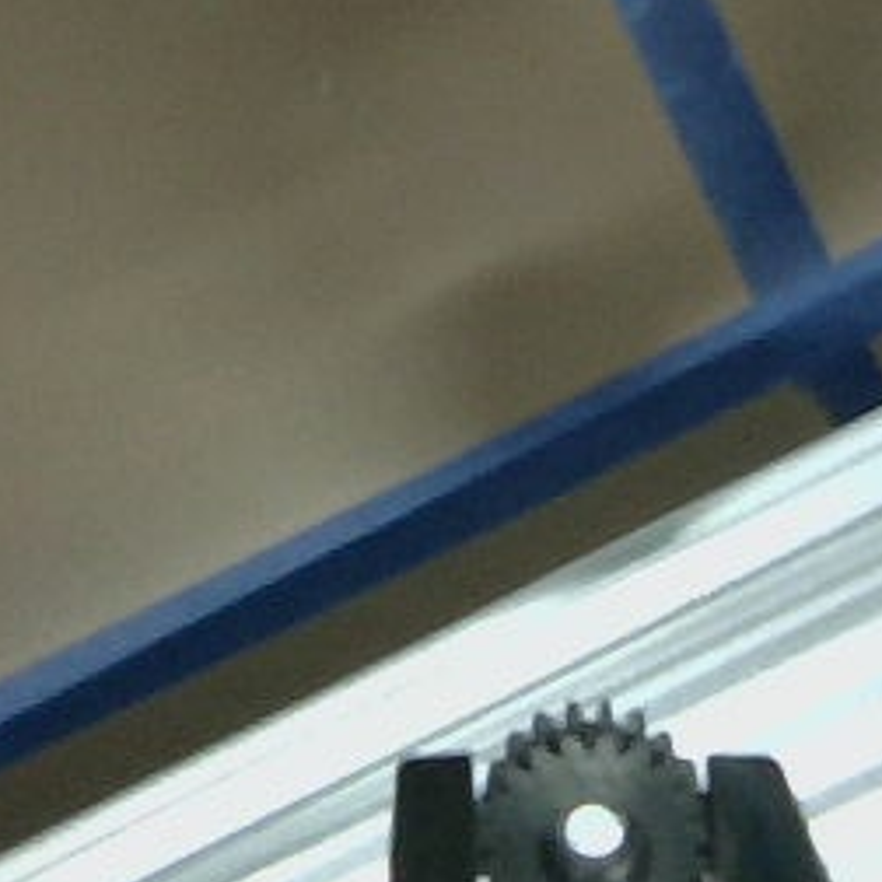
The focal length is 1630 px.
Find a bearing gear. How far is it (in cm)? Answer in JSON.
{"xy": [589, 817], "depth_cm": 14.7}
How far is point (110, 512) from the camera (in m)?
0.195
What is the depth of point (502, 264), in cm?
18.8
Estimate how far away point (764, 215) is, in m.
0.186
